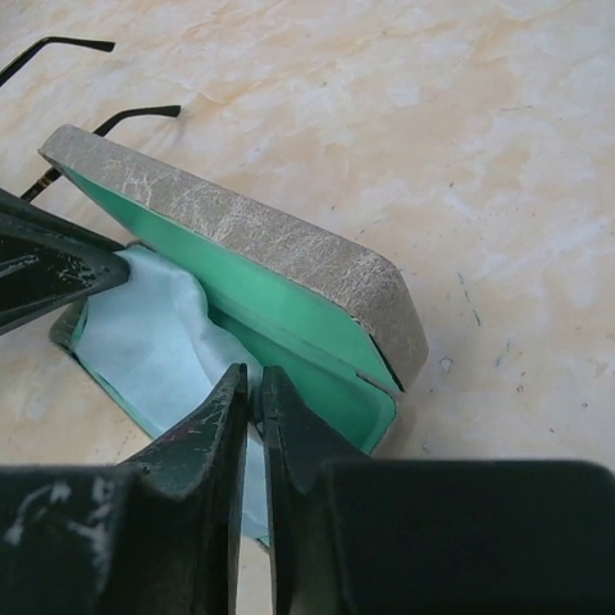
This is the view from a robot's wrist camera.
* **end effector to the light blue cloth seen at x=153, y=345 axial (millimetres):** 50
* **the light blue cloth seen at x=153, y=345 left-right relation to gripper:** left
